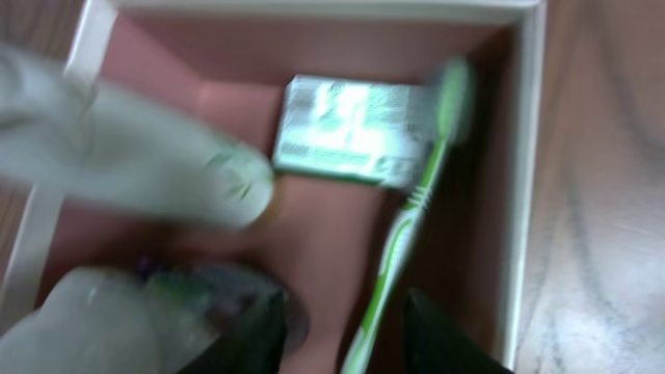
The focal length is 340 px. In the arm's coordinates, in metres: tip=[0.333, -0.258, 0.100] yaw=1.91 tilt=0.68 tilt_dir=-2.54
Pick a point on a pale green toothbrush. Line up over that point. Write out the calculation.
Pale green toothbrush: pixel (455, 84)
Where the gripper would land: (369, 279)
Offset right in the image ≈ 0.047 m
Offset up in the image ≈ 0.095 m
Image right, in the arm's axes = (cos(yaw), sin(yaw)) = (cos(1.91), sin(1.91)) = (-0.333, 0.943)
Image up, in the arm's axes = (-sin(yaw), cos(yaw)) = (-0.943, -0.333)
Move = offset right * image right + offset up * image up = 0.047 * (-0.333, 0.943) + 0.095 * (-0.943, -0.333) = (-0.105, 0.013) m
Goal = tip + move = (0.333, -0.258) + (-0.105, 0.013) = (0.228, -0.245) m
Length of the move = sqrt((-0.105)^2 + 0.013^2) = 0.106 m
Already lined up (within 0.02 m)? 0.106 >= 0.02, so no
